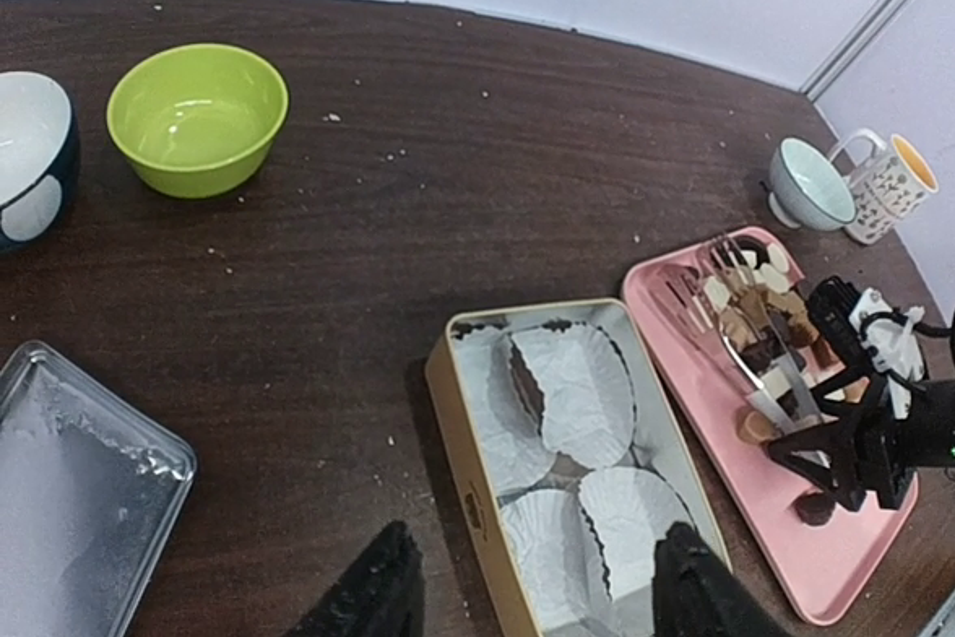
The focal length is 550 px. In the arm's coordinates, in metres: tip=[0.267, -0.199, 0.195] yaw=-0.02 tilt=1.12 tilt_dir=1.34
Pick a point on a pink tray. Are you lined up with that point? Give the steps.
Pink tray: pixel (824, 566)
Spot straight below the gripper: (391, 589)
Offset right in the image ≈ 0.308 m
Offset up in the image ≈ 0.009 m
Image right, in the arm's axes = (cos(yaw), sin(yaw)) = (cos(-0.02), sin(-0.02)) = (1.000, -0.020)
Image up, in the arm's axes = (-sin(yaw), cos(yaw)) = (0.020, 1.000)
Move = offset right · image right + offset up · image up = 0.308 · (1.000, -0.020) + 0.009 · (0.020, 1.000) = (0.308, 0.003) m
Goal = tip + move = (0.267, -0.199) + (0.308, 0.003) = (0.575, -0.196) m
Distance to move = √(0.308² + 0.003²) = 0.308 m
Lined up (within 0.02 m)? 0.308 ≥ 0.02, so no
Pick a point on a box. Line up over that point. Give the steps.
Box: pixel (658, 437)
Spot straight below the gripper: (391, 589)
Offset right in the image ≈ 0.139 m
Offset up in the image ≈ 0.092 m
Image right, in the arm's axes = (cos(yaw), sin(yaw)) = (cos(-0.02), sin(-0.02)) = (1.000, -0.020)
Image up, in the arm's axes = (-sin(yaw), cos(yaw)) = (0.020, 1.000)
Move = offset right · image right + offset up · image up = 0.139 · (1.000, -0.020) + 0.092 · (0.020, 1.000) = (0.141, 0.089) m
Goal = tip + move = (0.267, -0.199) + (0.141, 0.089) = (0.408, -0.110) m
Distance to move = √(0.141² + 0.089²) = 0.167 m
Lined up before moving (within 0.02 m)? 0.167 ≥ 0.02, so no
